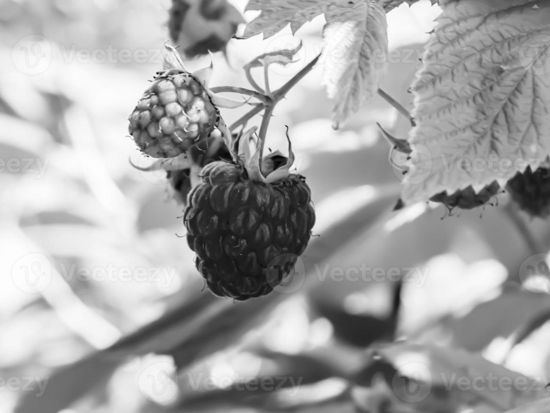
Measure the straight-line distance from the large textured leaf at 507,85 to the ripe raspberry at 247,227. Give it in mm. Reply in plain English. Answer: Roughly 51mm.
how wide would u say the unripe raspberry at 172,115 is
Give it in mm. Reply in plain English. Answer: I'd say 13mm.
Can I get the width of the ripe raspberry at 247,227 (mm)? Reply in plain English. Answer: Somewhere near 21mm.
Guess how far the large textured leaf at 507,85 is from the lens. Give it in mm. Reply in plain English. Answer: It's 129mm away.
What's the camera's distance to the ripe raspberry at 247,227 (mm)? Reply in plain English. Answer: Looks like 156mm.
